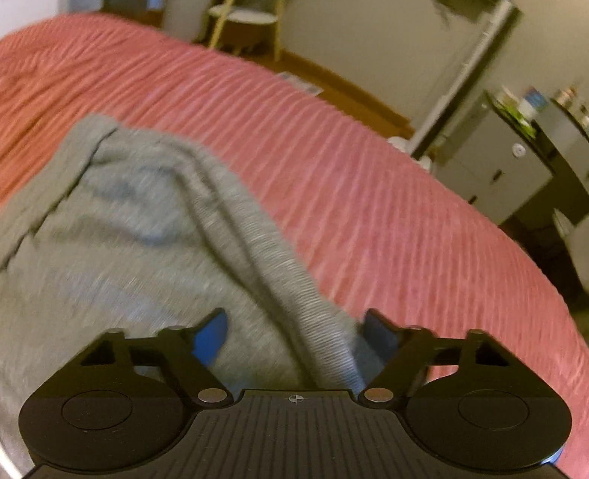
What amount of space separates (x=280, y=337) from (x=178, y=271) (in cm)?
6.9

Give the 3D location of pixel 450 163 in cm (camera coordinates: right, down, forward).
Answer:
(70.1, -34.8, 111.7)

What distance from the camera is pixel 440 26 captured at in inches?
40.52

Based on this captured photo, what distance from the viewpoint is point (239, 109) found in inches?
10.31

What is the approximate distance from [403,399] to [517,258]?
37.2 centimetres

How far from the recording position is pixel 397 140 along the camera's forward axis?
1430mm

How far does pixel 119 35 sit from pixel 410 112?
1529mm

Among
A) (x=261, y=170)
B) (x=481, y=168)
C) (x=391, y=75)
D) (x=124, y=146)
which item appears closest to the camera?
(x=124, y=146)

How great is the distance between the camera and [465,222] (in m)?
0.301

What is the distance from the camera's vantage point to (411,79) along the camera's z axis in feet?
4.274

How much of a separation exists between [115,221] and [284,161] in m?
0.145

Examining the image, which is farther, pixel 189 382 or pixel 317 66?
pixel 317 66

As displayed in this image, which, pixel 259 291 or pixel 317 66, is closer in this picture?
pixel 259 291

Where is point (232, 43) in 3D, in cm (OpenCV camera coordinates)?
(-35.6, -113.0, 133.5)

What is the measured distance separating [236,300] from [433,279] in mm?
174

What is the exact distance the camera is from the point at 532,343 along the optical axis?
23.3 centimetres

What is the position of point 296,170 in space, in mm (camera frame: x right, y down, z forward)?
(1, -58, 236)

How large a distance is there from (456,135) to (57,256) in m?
1.431

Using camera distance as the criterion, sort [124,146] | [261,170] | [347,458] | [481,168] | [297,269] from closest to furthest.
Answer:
[347,458]
[297,269]
[124,146]
[261,170]
[481,168]

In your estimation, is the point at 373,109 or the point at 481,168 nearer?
the point at 481,168

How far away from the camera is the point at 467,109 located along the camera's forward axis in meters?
1.066

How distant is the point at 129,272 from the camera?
0.144 meters

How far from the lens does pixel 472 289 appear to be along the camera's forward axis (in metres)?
0.243
